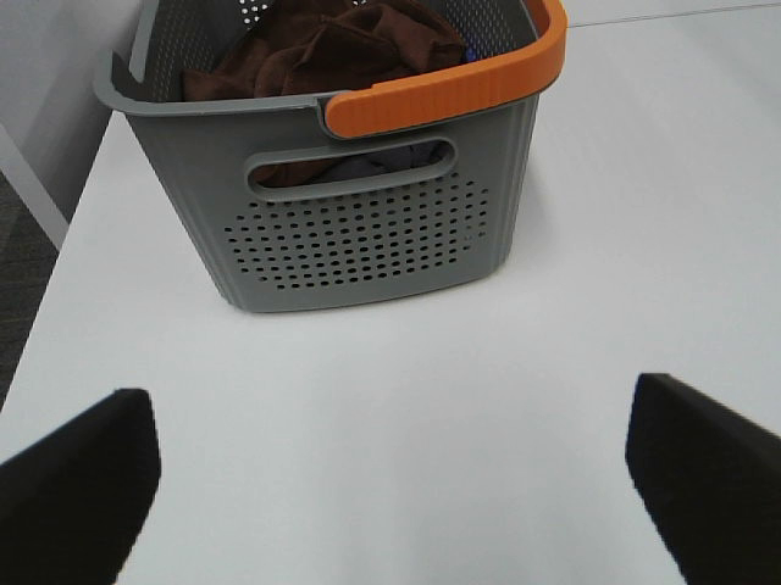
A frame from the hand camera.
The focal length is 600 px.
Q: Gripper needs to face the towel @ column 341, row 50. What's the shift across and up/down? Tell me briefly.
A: The offset is 3 centimetres to the left and 6 centimetres up.
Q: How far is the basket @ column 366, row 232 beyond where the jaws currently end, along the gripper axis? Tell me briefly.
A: 27 centimetres ahead.
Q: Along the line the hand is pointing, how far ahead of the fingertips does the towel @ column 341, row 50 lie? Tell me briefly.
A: About 41 centimetres, forward only.
